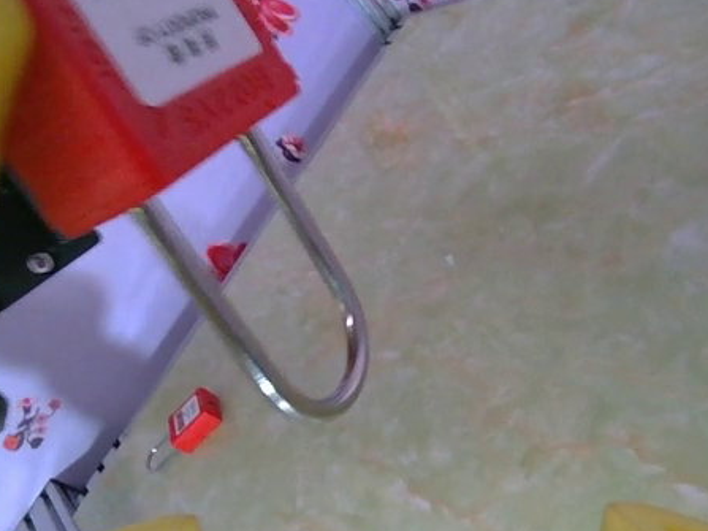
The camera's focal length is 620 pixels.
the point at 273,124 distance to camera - 0.825 m
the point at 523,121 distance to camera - 0.514 m
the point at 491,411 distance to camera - 0.364 m
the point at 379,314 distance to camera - 0.489 m
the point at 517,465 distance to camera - 0.331 m
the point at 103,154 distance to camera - 0.070 m
